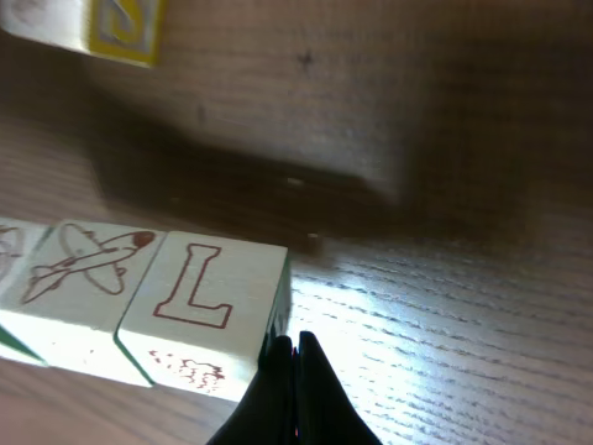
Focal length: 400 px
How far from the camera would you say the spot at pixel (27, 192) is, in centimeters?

16.1 cm.

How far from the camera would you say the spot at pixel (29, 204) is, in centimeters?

16.2 cm.

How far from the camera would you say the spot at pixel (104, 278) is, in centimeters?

9.0 cm.

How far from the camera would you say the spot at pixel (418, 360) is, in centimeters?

12.2 cm.

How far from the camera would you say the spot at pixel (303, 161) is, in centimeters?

12.1 cm.

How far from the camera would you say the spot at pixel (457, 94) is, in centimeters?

10.4 cm.

